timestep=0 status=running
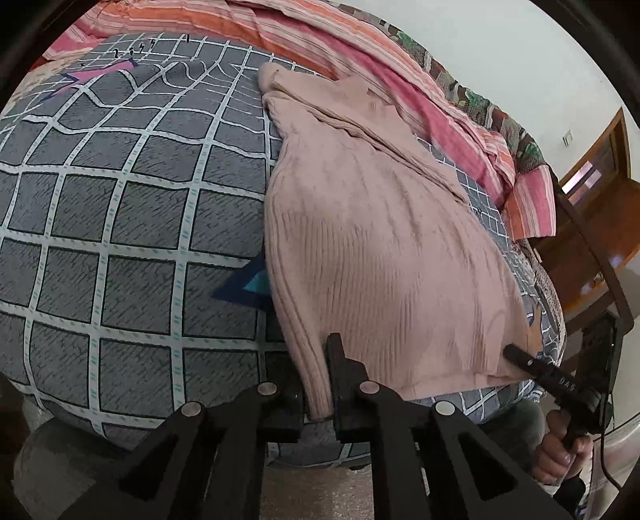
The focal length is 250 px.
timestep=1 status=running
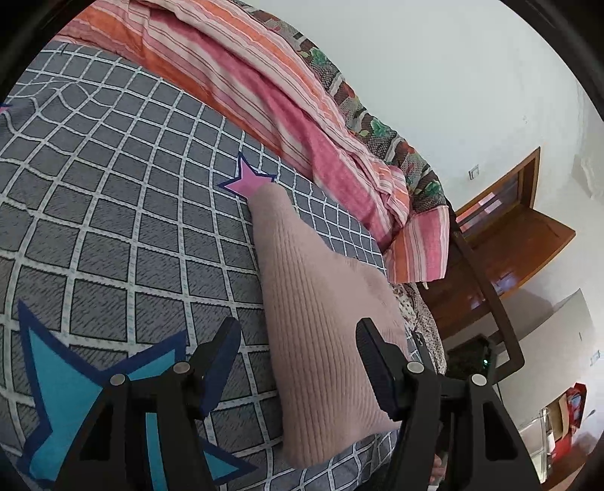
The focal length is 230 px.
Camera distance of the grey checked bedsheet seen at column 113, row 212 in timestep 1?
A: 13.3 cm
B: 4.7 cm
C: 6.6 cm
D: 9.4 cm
A
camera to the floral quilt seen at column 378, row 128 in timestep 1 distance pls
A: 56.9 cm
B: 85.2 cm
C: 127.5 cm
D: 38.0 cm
A
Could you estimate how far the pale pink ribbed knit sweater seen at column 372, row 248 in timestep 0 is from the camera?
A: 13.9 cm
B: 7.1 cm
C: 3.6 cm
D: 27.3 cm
A
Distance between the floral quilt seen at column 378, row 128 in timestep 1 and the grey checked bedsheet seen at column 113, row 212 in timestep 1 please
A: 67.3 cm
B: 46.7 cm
A
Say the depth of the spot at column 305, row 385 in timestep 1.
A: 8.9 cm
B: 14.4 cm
B
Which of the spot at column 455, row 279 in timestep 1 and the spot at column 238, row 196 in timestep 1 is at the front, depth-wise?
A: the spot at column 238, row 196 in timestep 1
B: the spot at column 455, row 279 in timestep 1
A
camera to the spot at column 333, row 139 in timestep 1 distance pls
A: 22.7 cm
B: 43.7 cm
B
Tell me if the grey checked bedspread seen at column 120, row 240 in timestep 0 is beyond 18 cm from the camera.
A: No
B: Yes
A
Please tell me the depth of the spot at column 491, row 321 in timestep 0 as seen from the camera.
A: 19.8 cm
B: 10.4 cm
A
